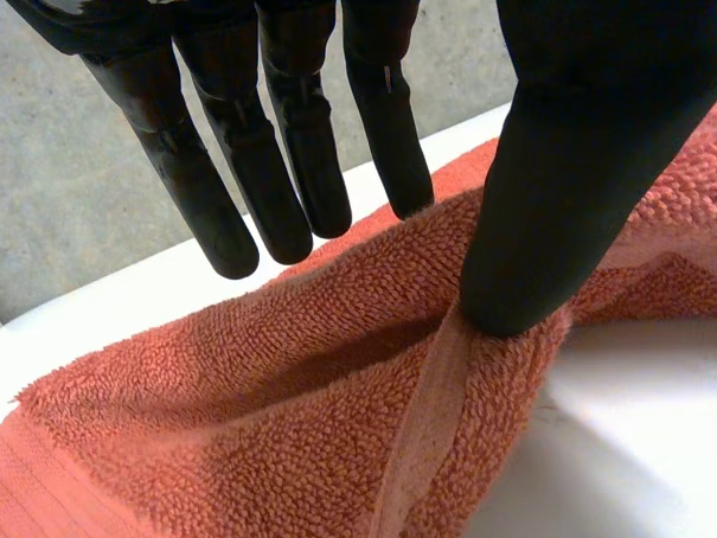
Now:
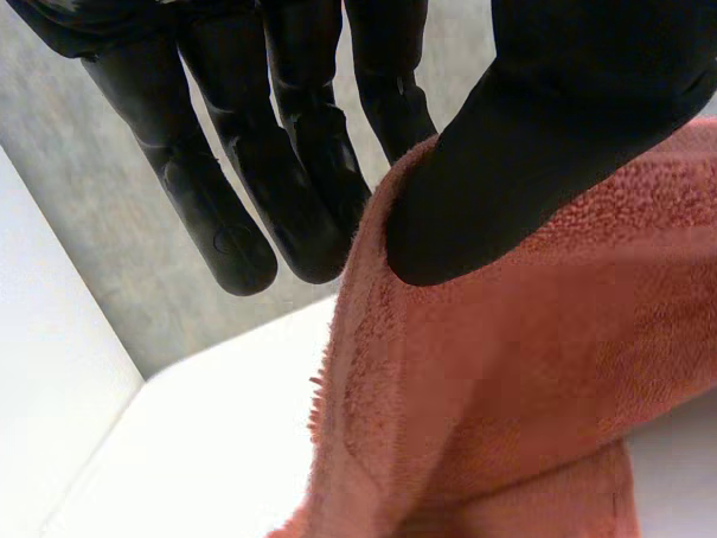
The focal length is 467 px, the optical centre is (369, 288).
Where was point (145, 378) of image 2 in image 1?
[3, 322]
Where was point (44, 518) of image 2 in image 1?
out of view
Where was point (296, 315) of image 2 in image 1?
[187, 244]
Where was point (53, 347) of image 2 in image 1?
out of view
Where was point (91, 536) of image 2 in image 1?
out of view
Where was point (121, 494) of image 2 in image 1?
out of view
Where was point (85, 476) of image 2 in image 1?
out of view
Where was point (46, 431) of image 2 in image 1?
out of view
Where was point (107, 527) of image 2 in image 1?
out of view
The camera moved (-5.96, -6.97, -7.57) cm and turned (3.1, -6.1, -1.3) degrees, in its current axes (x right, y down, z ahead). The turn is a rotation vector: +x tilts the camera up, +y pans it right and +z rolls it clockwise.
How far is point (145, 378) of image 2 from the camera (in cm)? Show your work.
Same point in image 1: (3, 322)
Lens distortion: small
Without the rotation = (3, 322) rotated by (-3.1, 6.1, 1.3) degrees = (75, 337)
Parallax in x = 75 - 145 = -70 px
Pixels from centre = 75 - 369 = -294 px
Depth = (focal length × move right - pixels from centre × move ahead) / parallax = (467 × (-5.96) - (-294) × (-7.57)) / (-70) = (-2783.32 - 2225.58) / (-70) = -5008.9 / (-70) = 71.6 cm
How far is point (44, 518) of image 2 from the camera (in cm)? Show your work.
Same point in image 1: out of view, so can't triangulate
Depth ≈ 42.5 cm
